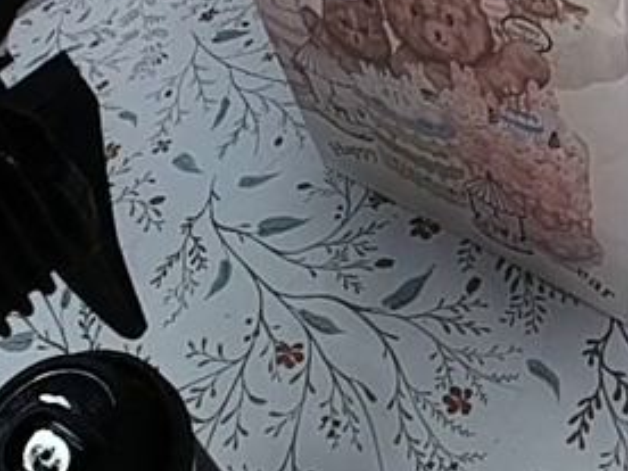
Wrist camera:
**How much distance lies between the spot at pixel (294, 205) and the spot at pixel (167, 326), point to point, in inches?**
4 inches.

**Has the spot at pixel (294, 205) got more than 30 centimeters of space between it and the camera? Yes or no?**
Yes.

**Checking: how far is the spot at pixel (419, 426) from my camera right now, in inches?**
13 inches.

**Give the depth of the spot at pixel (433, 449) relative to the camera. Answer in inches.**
12 inches.

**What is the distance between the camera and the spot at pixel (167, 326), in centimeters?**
41 centimeters.

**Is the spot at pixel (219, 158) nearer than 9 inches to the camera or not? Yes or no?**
No.

